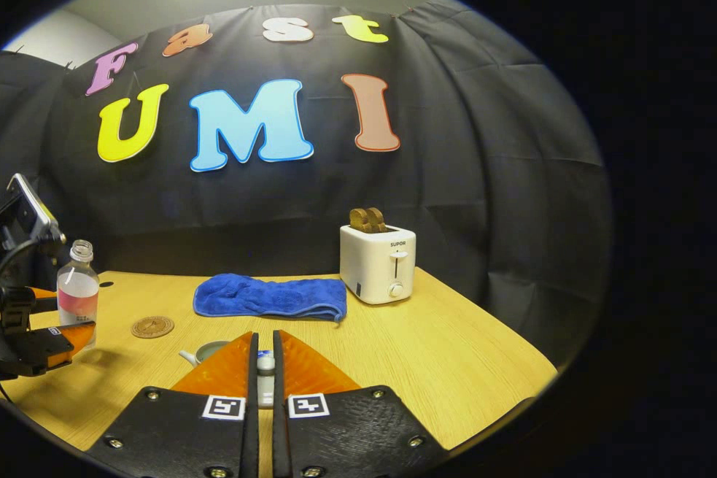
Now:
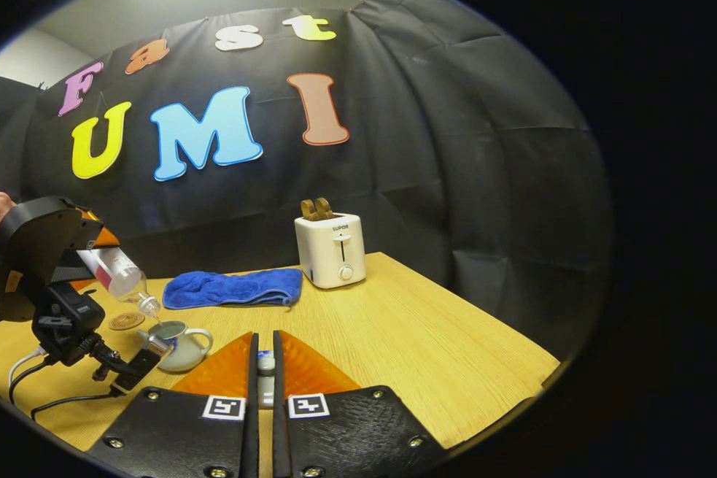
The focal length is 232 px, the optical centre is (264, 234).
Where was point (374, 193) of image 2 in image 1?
[419, 206]
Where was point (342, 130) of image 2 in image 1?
[394, 138]
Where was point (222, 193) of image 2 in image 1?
[264, 191]
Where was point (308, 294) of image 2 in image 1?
[354, 309]
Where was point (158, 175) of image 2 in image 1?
[195, 165]
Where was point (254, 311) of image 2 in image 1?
[300, 326]
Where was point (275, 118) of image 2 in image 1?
[327, 117]
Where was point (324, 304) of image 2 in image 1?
[373, 322]
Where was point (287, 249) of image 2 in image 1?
[329, 258]
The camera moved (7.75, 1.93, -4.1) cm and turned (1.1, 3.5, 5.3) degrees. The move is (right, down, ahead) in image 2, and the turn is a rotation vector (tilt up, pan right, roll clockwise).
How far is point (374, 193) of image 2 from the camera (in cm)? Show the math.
Match in image 1: (419, 206)
Lens distortion: too large to triangulate
Estimated depth ~ 64.8 cm
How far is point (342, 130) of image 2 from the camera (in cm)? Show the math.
Match in image 1: (394, 138)
Lens distortion: too large to triangulate
Estimated depth ~ 62.9 cm
